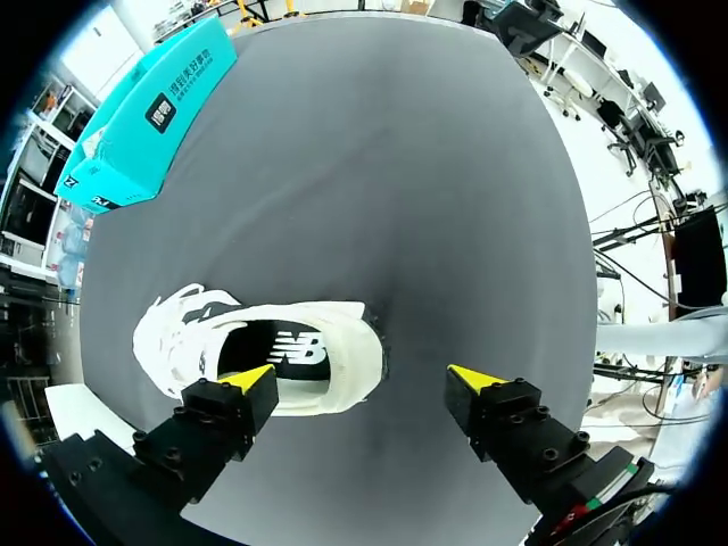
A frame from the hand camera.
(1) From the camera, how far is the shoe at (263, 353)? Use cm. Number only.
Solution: 18.8
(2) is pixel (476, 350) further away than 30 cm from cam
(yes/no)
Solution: No
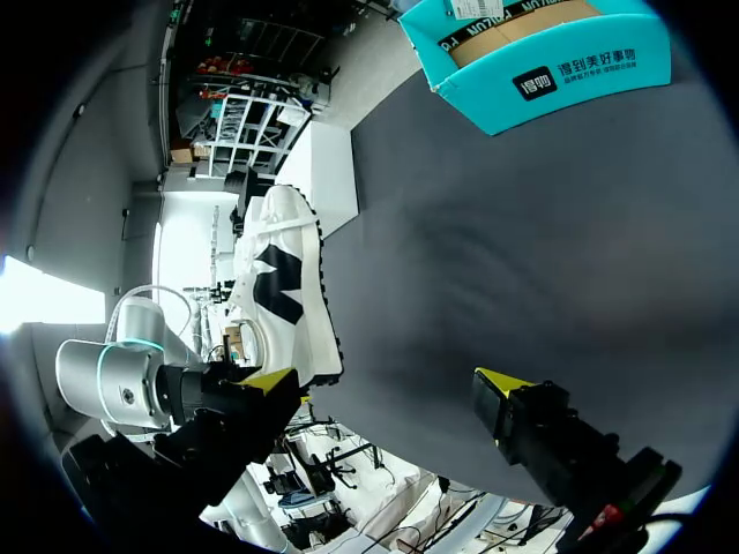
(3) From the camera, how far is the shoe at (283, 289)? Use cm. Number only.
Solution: 25.8
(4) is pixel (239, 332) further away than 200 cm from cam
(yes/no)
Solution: Yes
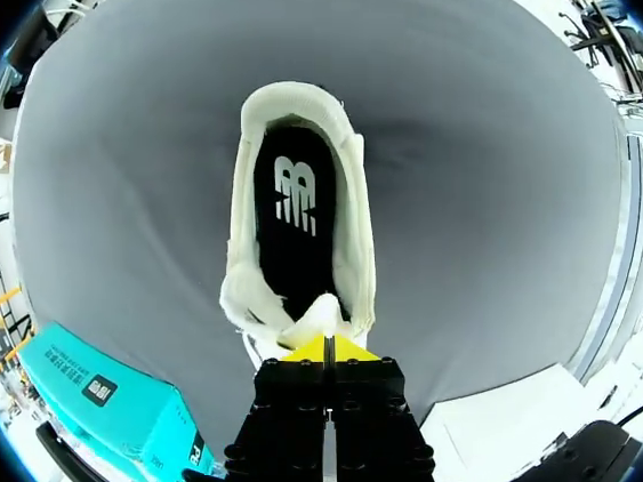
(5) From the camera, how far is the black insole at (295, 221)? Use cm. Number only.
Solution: 17.5
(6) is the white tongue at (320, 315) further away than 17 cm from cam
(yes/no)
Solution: No
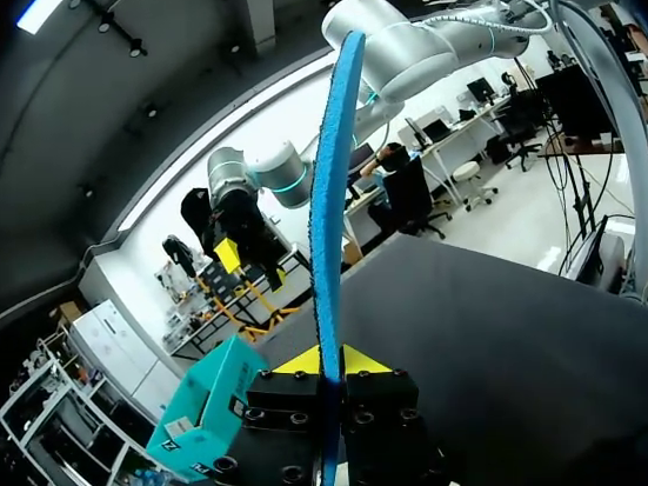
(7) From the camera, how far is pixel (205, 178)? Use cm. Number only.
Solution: 303.2
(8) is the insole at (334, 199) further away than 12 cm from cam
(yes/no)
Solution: No
